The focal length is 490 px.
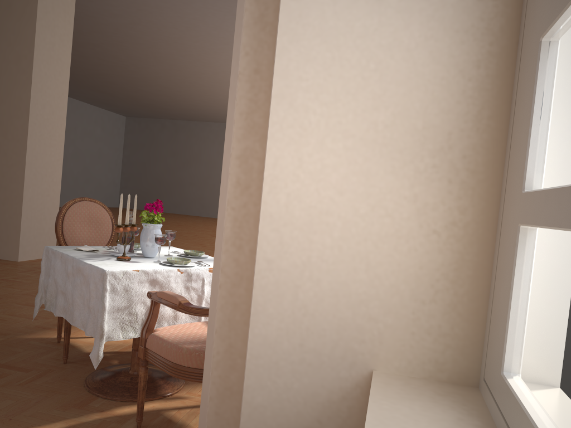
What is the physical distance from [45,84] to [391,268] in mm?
6381

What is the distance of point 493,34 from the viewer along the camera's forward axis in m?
0.70

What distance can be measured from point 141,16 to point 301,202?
9.03 meters

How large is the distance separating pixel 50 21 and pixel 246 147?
20.3ft

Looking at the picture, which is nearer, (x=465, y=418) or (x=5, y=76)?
(x=465, y=418)

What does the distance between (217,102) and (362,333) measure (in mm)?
16153

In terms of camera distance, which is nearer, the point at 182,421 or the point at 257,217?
the point at 257,217

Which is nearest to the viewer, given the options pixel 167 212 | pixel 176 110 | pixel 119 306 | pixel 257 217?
pixel 257 217

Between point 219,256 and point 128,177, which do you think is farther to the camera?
point 128,177

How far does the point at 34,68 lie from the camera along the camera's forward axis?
5.84m

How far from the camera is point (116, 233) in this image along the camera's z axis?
10322mm

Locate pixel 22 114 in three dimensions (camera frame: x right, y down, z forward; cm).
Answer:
(-312, -125, 586)

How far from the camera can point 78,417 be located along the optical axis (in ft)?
7.15

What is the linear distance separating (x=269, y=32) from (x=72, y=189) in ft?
63.8

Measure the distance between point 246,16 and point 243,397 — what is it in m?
0.70

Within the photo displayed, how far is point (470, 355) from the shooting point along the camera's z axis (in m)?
0.71

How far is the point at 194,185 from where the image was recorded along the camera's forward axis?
2105 centimetres

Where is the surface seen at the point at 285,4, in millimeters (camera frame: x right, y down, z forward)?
(0, -332, 762)

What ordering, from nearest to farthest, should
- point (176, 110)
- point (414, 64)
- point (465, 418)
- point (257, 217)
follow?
point (465, 418) < point (414, 64) < point (257, 217) < point (176, 110)

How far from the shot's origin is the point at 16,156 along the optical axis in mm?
5884

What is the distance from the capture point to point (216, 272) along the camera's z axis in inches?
39.5

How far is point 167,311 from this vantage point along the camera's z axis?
227 cm

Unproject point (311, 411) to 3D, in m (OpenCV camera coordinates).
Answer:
(0.04, 0.30, 0.76)
